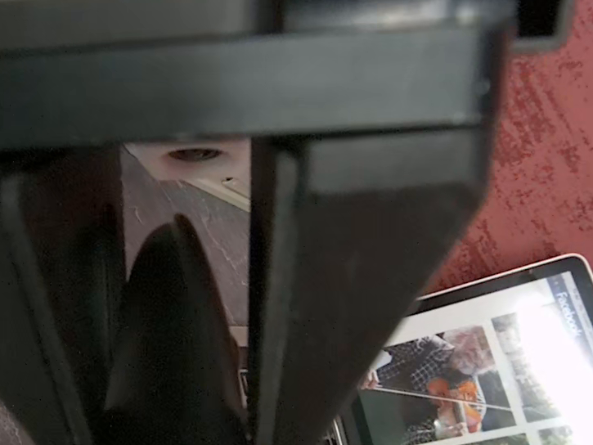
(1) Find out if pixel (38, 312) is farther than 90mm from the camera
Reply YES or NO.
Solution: NO.
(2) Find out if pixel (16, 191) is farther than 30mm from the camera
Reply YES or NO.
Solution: YES.
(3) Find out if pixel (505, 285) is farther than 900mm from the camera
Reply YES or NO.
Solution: NO.
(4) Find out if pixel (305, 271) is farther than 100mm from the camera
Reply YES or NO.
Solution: NO.
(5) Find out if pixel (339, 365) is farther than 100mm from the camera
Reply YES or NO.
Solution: NO.
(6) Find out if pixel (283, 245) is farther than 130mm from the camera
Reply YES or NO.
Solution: NO.
